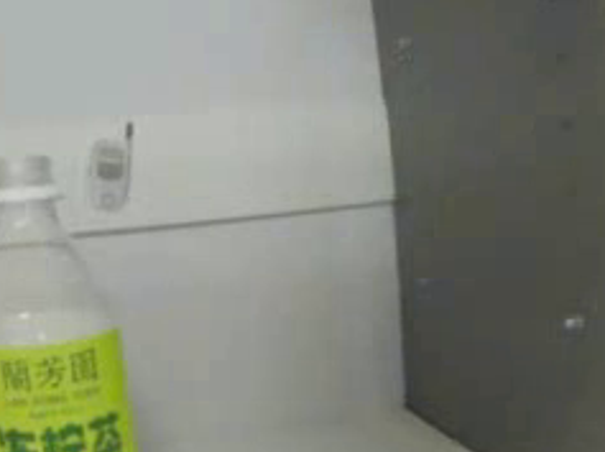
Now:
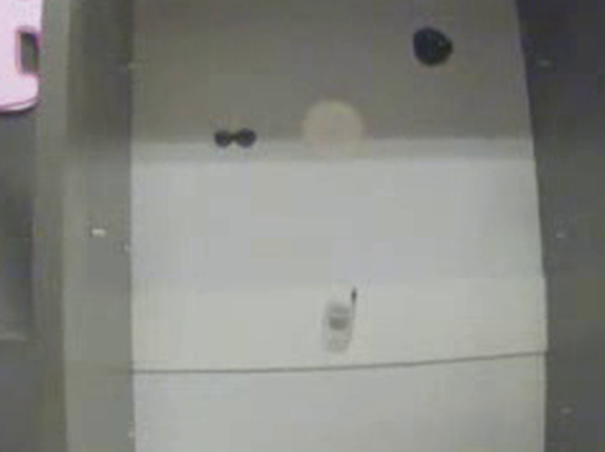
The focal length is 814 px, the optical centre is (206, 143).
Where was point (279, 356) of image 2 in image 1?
[35, 220]
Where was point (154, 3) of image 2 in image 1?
out of view
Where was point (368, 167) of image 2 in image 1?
out of view
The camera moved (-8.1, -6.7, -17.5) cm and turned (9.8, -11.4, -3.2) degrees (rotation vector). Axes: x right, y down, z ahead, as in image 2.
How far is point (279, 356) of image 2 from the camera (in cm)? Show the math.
Same point in image 1: (35, 220)
Lens distortion: too large to triangulate
Estimated depth ≈ 69.5 cm
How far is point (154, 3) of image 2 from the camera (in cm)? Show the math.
Same point in image 1: out of view, so can't triangulate
Estimated depth ≈ 77.5 cm
